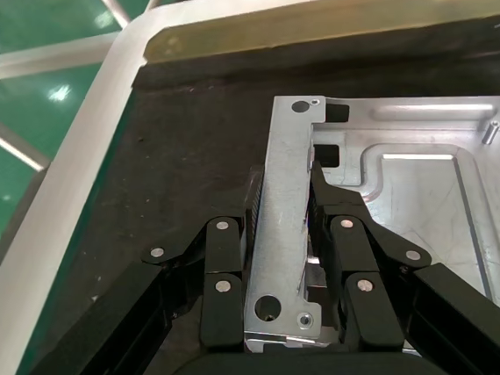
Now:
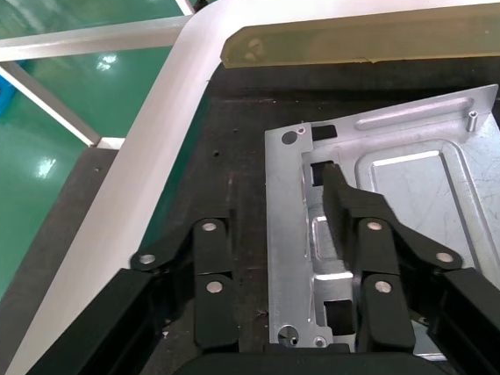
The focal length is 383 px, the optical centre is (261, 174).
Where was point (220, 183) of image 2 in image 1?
[145, 164]
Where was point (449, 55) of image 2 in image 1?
[335, 36]
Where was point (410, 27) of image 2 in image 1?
[304, 16]
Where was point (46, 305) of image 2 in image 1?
out of view
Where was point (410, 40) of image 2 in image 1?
[304, 26]
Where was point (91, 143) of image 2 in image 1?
[41, 168]
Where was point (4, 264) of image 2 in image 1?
out of view
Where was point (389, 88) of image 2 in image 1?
[288, 67]
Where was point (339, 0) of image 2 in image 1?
[253, 2]
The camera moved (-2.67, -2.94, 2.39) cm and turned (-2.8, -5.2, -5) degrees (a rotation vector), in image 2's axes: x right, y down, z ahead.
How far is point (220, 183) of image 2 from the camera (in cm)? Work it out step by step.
Same point in image 1: (145, 164)
Lens distortion: small
Without the rotation = (145, 164) rotated by (2.8, 5.2, 5) degrees = (184, 137)
Parallax in y = 137 - 183 = -46 px
Pixels from centre = 137 - 174 = -37 px
Depth = (focal length · move down - pixels from centre · move ahead) / parallax = (383 · (-2.94) - (-37) · 2.39) / (-46) = (-1126.02 - (-88.43)) / (-46) = -1037.59 / (-46) = 22.6 cm
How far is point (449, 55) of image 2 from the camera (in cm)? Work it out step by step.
Same point in image 1: (335, 36)
Lens distortion: small
Without the rotation = (335, 36) rotated by (2.8, 5.2, 5) degrees = (387, 20)
Parallax in x = 387 - 449 = -62 px
Pixels from centre = 387 - 261 = 126 px
Depth = (focal length · move right - pixels from centre · move ahead) / parallax = (383 · (-2.67) - 126 · 2.39) / (-62) = (-1022.61 - 301.14) / (-62) = -1323.75 / (-62) = 21.4 cm
